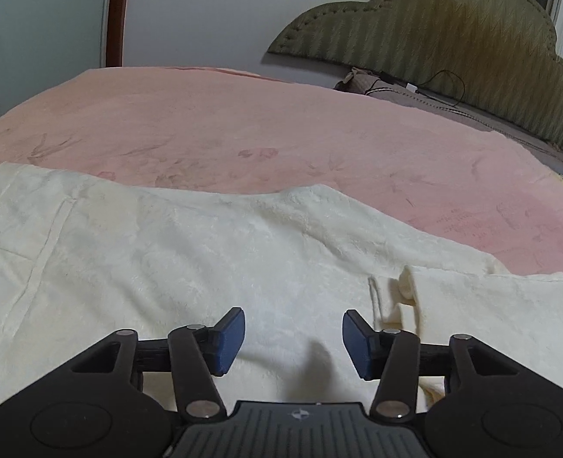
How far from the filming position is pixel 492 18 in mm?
1110

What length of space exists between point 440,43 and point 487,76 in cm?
33.3

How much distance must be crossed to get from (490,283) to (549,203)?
45.6 cm

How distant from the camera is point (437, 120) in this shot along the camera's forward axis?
28.01 inches

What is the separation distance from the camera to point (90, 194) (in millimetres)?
210

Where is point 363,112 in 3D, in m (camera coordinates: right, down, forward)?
(0.165, -0.241, 0.616)

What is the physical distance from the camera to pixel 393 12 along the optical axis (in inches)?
46.08

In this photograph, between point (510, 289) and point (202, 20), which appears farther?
point (202, 20)

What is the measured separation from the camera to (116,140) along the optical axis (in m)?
0.345

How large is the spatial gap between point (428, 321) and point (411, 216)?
0.173 meters

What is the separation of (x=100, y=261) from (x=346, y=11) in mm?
1477

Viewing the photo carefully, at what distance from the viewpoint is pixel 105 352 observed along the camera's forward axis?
0.266 ft

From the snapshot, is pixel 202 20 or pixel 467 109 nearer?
pixel 202 20

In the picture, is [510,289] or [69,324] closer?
[69,324]

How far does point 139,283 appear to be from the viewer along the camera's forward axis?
6.72 inches

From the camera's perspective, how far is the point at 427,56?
1.280 meters

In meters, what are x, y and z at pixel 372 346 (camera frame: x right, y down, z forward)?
(0.030, 0.039, 0.100)
